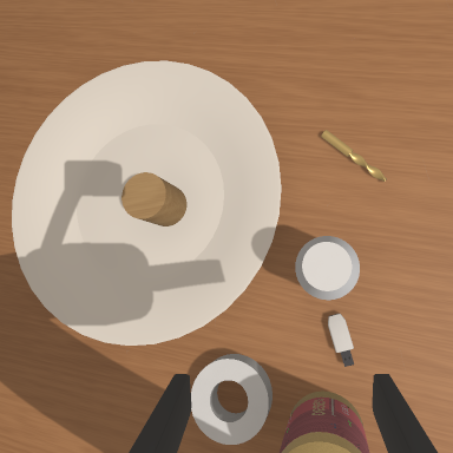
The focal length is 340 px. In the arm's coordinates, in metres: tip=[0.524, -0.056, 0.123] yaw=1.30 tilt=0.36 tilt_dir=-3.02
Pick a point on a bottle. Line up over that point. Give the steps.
Bottle: pixel (327, 268)
Where the gripper would land: (309, 323)
Gap right in the image ≈ 0.017 m
Gap up in the image ≈ 0.045 m
Image right, in the arm's axes = (cos(yaw), sin(yaw)) = (cos(1.30), sin(1.30)) = (0.267, 0.964)
Image up, in the arm's axes = (-sin(yaw), cos(yaw)) = (-0.964, 0.267)
Move = gap right × image right + gap up × image up = 0.017 × (0.267, 0.964) + 0.045 × (-0.964, 0.267) = (-0.039, 0.028) m
Target = tip + move = (0.524, -0.056) + (-0.039, 0.028) = (0.485, -0.028) m
Distance to move = √((-0.039)² + 0.028²) = 0.048 m
Lined up already (within 0.02 m)? 0.048 ≥ 0.02, so no
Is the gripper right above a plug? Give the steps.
Plug: pixel (341, 337)
Where the gripper would land: (309, 323)
Gap right in the image ≈ 0.025 m
Gap up in the image ≈ -0.010 m
Image right, in the arm's axes = (cos(yaw), sin(yaw)) = (cos(1.30), sin(1.30)) = (0.267, 0.964)
Image up, in the arm's axes = (-sin(yaw), cos(yaw)) = (-0.964, 0.267)
Move = gap right × image right + gap up × image up = 0.025 × (0.267, 0.964) + (-0.010) × (-0.964, 0.267) = (0.016, 0.021) m
Target = tip + move = (0.524, -0.056) + (0.016, 0.021) = (0.540, -0.035) m
Distance to move = √(0.016² + 0.021²) = 0.026 m
Lined up (within 0.02 m)? 0.026 ≥ 0.02, so no
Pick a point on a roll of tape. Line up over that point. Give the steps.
Roll of tape: pixel (214, 411)
Where the gripper would land: (309, 323)
Gap right in the image ≈ -0.079 m
Gap up in the image ≈ -0.068 m
Image right, in the arm's axes = (cos(yaw), sin(yaw)) = (cos(1.30), sin(1.30)) = (0.267, 0.964)
Image up, in the arm's axes = (-sin(yaw), cos(yaw)) = (-0.964, 0.267)
Move = gap right × image right + gap up × image up = -0.079 × (0.267, 0.964) + (-0.068) × (-0.964, 0.267) = (0.044, -0.094) m
Target = tip + move = (0.524, -0.056) + (0.044, -0.094) = (0.568, -0.150) m
Distance to move = √(0.044² + (-0.094)²) = 0.104 m
Lined up already (within 0.02 m)? 0.104 ≥ 0.02, so no
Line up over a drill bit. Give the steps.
Drill bit: pixel (353, 156)
Where the gripper would land: (309, 323)
Gap right in the image ≈ 0.042 m
Gap up in the image ≈ 0.144 m
Image right, in the arm's axes = (cos(yaw), sin(yaw)) = (cos(1.30), sin(1.30)) = (0.267, 0.964)
Image up, in the arm's axes = (-sin(yaw), cos(yaw)) = (-0.964, 0.267)
Move = gap right × image right + gap up × image up = 0.042 × (0.267, 0.964) + 0.144 × (-0.964, 0.267) = (-0.128, 0.079) m
Target = tip + move = (0.524, -0.056) + (-0.128, 0.079) = (0.396, 0.023) m
Distance to move = √((-0.128)² + 0.079²) = 0.150 m
Lined up already (within 0.02 m)? 0.150 ≥ 0.02, so no
